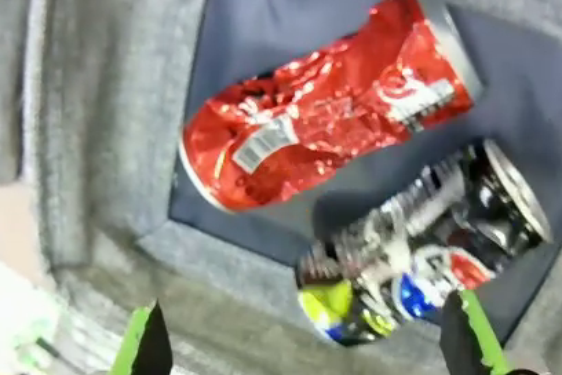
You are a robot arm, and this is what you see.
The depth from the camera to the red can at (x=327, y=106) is 19.4 cm.
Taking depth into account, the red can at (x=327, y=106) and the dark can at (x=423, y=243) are 6.8 cm apart.
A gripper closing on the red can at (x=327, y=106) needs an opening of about 4.7 cm.
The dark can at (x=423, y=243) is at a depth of 20.0 cm.
